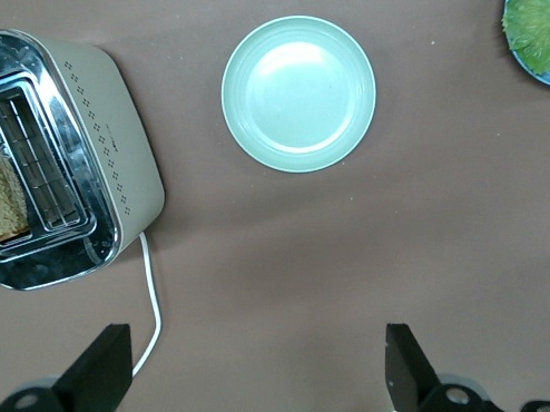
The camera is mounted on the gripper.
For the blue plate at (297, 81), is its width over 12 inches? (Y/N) N.
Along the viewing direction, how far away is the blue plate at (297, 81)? Approximately 0.571 metres.
